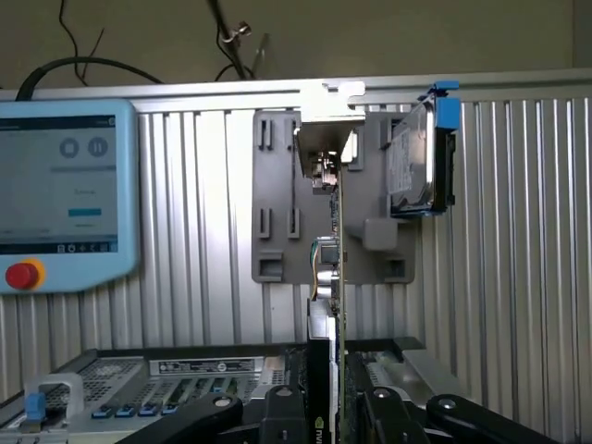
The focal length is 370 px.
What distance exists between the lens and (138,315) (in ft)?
1.527

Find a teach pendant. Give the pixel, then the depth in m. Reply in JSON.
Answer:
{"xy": [65, 185], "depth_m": 0.432}

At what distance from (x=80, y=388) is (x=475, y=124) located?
53.4 centimetres

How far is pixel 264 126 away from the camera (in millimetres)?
443

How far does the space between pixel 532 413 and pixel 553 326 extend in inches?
4.71

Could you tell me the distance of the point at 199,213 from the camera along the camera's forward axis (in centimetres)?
46.6

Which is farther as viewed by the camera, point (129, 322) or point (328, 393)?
point (129, 322)

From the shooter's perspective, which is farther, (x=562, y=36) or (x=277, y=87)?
(x=562, y=36)

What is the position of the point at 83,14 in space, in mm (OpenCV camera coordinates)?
(-761, -763, 1295)

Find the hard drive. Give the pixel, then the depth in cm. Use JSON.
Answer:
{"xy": [416, 157], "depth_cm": 34.3}

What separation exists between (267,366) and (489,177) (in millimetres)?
368

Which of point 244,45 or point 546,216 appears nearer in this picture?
point 546,216

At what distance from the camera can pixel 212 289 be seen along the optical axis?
0.466 m

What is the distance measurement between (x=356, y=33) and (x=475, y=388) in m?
1.217

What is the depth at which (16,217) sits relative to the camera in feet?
1.415

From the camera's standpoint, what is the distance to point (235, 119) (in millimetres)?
465

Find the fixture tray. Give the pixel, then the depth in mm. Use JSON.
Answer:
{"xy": [277, 230], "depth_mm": 460}

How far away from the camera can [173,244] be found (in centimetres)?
46.6

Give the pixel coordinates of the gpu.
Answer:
(335,278)

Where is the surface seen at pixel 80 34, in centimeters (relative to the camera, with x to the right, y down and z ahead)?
(-77.4, -68.9, 129.3)

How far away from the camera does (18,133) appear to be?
1.418ft
